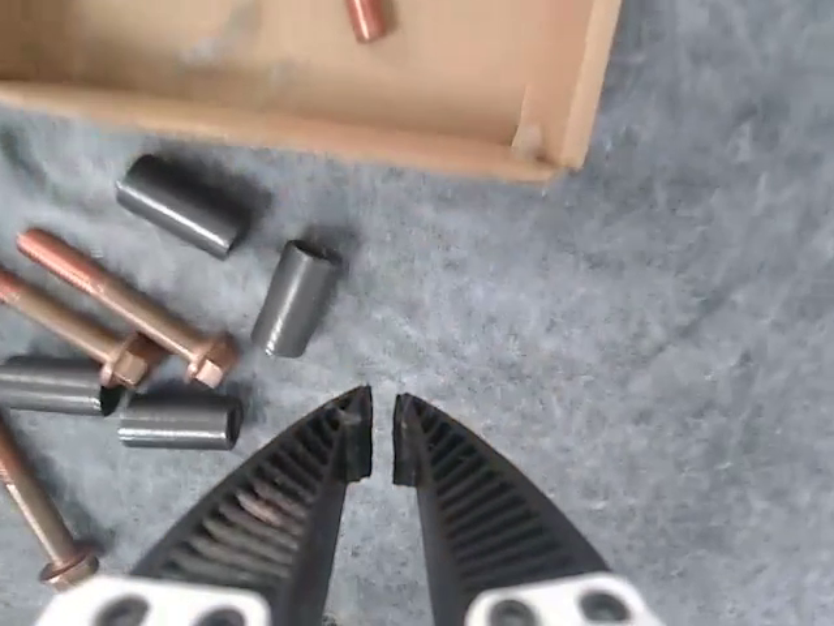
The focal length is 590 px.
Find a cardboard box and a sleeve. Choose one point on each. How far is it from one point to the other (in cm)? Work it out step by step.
Cardboard box: pixel (301, 127), depth ≈ 15.8 cm
Sleeve: pixel (293, 296), depth ≈ 17.4 cm
Difference across the image ≈ 4.5 cm
Depth difference = 17.4 - 15.8 = 1.6 cm
Total distance = sqrt(difference across the image^2 + depth difference^2) = sqrt(4.5^2 + 1.6^2) = 4.8 cm
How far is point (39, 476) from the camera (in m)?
0.21
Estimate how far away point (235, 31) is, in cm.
16.9
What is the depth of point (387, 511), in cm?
21.5
